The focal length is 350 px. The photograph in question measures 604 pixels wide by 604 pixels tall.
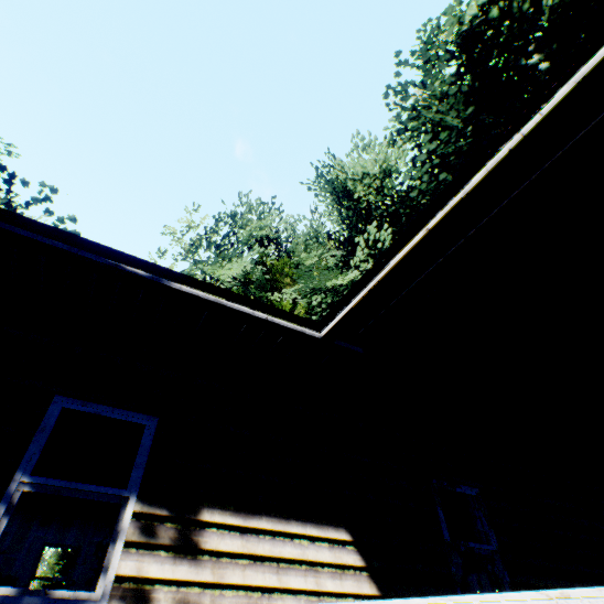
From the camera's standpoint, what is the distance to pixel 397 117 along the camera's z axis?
44.6ft

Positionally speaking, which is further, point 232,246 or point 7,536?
point 232,246

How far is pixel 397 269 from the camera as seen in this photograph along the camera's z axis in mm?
3321

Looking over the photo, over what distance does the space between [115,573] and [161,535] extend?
44 cm

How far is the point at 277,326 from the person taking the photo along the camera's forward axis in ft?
12.9

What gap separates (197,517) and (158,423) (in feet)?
3.37

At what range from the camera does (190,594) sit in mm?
3068

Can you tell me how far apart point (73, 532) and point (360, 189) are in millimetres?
14995

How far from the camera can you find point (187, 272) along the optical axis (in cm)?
1808

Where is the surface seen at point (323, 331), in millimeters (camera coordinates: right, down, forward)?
(240, 324, 4084)

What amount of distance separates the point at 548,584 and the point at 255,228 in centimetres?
1951

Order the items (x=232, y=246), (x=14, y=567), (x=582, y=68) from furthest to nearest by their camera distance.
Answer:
(x=232, y=246) > (x=14, y=567) > (x=582, y=68)

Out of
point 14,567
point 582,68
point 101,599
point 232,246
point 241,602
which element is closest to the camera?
point 582,68

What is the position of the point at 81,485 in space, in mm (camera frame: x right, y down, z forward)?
(-2016, 1662, 3113)

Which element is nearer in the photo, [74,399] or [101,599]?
[101,599]

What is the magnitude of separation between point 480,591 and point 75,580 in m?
12.4

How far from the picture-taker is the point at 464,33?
10.1 m

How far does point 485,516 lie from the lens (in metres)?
5.38

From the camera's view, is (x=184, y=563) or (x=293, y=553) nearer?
(x=184, y=563)

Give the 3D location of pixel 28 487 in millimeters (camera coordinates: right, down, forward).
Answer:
(-2386, 1607, 2951)

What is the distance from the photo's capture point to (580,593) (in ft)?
6.07

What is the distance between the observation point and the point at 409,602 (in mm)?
2636

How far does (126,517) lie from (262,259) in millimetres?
15347
